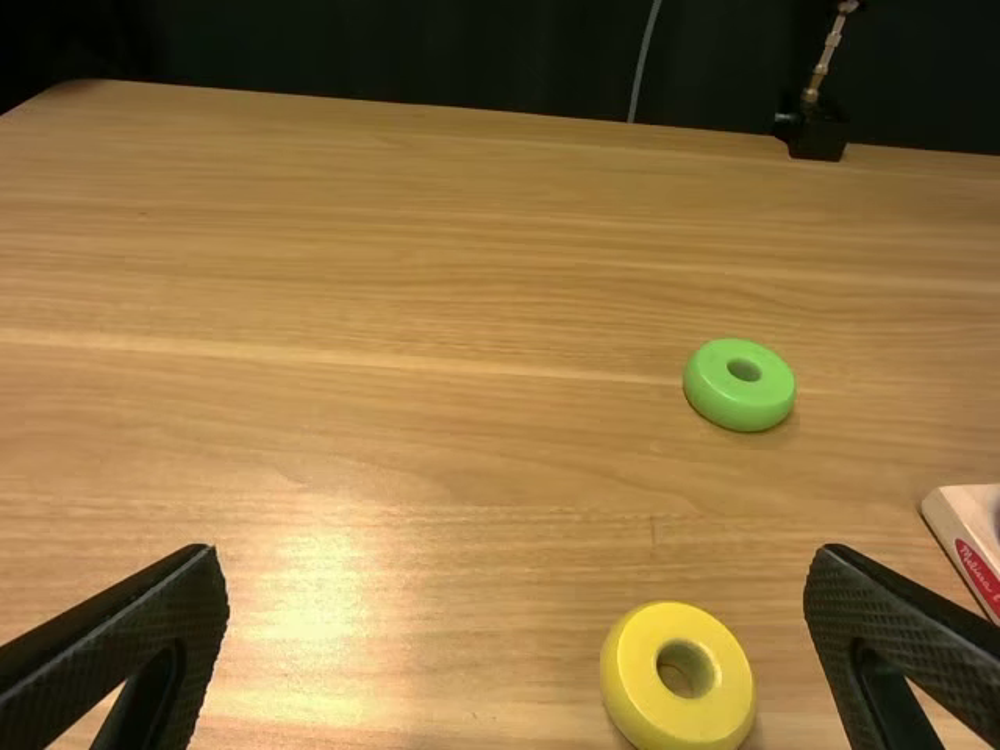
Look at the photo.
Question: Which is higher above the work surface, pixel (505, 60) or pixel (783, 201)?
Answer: pixel (505, 60)

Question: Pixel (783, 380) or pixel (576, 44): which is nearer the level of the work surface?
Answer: pixel (783, 380)

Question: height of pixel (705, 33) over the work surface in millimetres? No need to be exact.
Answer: 71

